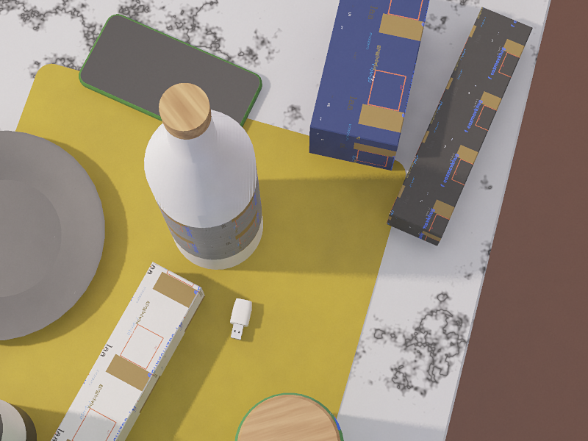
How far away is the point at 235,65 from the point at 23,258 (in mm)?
240

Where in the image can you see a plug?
(240, 317)

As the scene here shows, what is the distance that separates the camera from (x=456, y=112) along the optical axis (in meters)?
0.999

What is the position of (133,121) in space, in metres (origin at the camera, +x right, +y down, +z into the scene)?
(-0.136, -0.084, 1.037)

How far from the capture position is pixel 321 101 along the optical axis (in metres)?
0.965

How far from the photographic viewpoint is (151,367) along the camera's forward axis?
3.107 ft

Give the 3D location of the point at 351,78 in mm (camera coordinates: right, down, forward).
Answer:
(46, -113, 970)

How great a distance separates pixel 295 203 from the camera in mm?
1019

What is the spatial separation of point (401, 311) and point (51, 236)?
29.5 centimetres

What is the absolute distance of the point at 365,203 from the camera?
1.019 m

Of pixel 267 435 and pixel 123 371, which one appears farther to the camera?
pixel 123 371

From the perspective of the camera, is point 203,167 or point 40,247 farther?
point 40,247

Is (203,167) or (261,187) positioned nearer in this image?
(203,167)

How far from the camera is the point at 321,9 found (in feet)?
3.482

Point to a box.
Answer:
(367,81)

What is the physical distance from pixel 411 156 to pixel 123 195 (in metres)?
0.244

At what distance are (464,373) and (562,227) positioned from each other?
0.890ft

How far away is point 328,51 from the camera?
975 mm

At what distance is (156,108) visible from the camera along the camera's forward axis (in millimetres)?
1031
